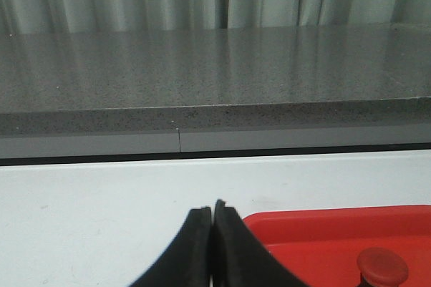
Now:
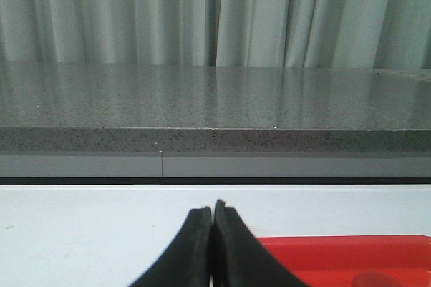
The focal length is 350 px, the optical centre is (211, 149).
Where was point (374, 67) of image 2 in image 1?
[392, 21]
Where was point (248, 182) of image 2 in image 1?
[262, 154]
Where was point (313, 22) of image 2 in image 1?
out of view
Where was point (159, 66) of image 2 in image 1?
[170, 32]
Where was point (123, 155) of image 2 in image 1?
[142, 133]
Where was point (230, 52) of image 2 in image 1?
[241, 13]
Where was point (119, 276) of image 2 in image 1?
[147, 250]
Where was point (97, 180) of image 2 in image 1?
[119, 157]
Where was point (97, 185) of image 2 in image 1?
[120, 161]
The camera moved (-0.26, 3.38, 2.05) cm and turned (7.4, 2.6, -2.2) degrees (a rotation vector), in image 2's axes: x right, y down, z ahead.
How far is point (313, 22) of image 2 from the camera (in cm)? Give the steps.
Match in image 1: out of view, so can't triangulate
Estimated depth ~ 107.6 cm
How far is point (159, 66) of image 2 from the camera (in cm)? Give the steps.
Match in image 1: (170, 32)
Lens distortion: small
Corrected for the turn = (170, 32) rotated by (-7.4, -2.6, 2.2) degrees = (159, 78)
Shift in y = 78 - 66 = 12 px
Pixels from centre = 78 - 149 = -71 px
Depth = (focal length * move down - pixels from centre * move ahead) / shift = (350 * 3.38 - (-71) * 2.05) / 12 = (1183 - (-145.55)) / 12 = 1328.55 / 12 = 110.7 cm
